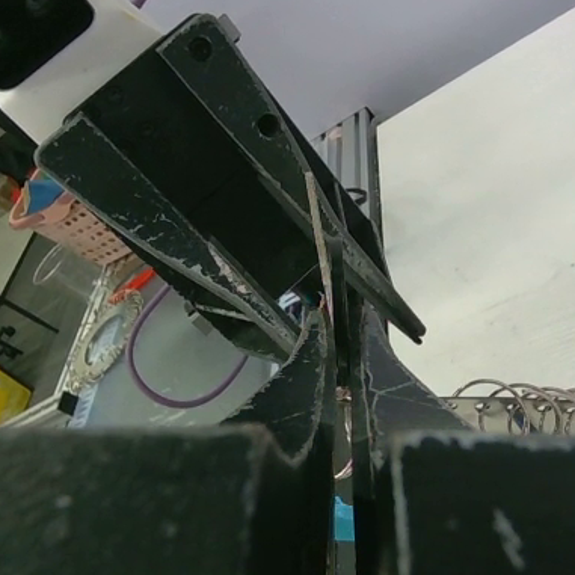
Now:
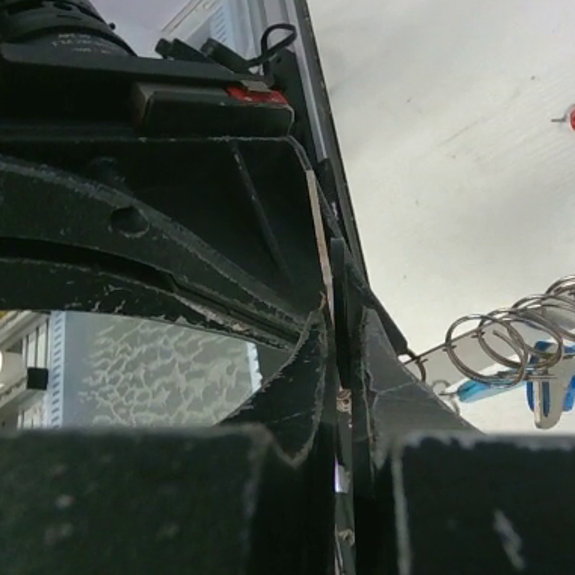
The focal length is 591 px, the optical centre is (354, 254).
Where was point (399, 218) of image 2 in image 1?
[432, 372]
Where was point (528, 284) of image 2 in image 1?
hidden
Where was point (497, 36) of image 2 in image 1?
[543, 226]
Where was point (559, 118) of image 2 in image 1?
out of view
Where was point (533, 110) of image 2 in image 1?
[570, 293]
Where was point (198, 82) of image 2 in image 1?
moved
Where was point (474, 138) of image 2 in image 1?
[513, 309]
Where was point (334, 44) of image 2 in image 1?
[397, 213]
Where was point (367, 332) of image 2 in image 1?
on the gripper
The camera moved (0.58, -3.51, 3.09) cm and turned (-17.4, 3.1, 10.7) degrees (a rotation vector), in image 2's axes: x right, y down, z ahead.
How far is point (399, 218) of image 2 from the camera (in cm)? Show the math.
Match in image 1: (432, 372)
Lens distortion: small
Corrected for the turn = (432, 372) rotated by (17.4, -3.1, -10.7) degrees = (402, 178)
Parallax in y = 178 − 218 = -40 px
Pixels from centre = 178 − 254 = -76 px
Depth = (focal length × move down − pixels from centre × move ahead) / parallax = (591 × (-3.51) − (-76) × 3.09) / (-40) = (-2074.41 − (-234.84)) / (-40) = -1839.57 / (-40) = 46.0 cm
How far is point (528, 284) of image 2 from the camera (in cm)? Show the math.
Match in image 1: hidden, so can't triangulate
Depth by eye ≈ 38.3 cm
